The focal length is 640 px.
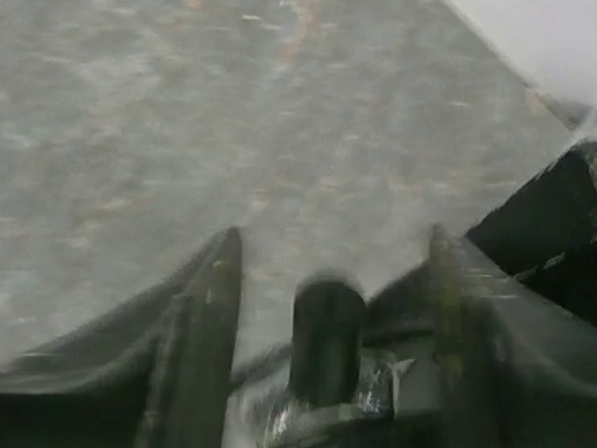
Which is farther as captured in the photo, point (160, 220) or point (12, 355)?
point (160, 220)

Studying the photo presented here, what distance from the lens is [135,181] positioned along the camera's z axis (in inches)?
19.98

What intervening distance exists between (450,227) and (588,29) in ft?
0.984

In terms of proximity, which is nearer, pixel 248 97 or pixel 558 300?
pixel 558 300

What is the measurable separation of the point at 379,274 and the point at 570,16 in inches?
15.24

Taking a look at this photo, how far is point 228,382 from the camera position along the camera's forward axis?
0.131 m

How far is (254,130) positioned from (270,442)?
420 mm

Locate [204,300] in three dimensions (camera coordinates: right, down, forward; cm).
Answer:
(-1.5, 1.2, 10.7)

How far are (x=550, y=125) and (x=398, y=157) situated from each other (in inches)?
8.60

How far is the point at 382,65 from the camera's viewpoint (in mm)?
643

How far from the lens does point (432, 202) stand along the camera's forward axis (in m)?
0.602

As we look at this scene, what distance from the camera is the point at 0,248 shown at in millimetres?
458

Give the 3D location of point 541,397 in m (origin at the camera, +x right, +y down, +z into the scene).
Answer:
(0.024, 0.017, 0.064)

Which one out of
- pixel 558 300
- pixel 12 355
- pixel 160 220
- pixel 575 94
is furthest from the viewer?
pixel 575 94

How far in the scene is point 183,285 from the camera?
112 mm

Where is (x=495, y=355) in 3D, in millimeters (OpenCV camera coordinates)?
(26, 17, 83)

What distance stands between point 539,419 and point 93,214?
460 millimetres

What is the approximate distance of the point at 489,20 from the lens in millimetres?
723

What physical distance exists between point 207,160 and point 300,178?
0.082 meters

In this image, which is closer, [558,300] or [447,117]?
[558,300]

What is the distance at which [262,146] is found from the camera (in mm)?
559

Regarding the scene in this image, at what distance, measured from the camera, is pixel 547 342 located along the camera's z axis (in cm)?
8.3

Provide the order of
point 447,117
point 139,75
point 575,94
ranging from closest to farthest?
point 139,75
point 447,117
point 575,94
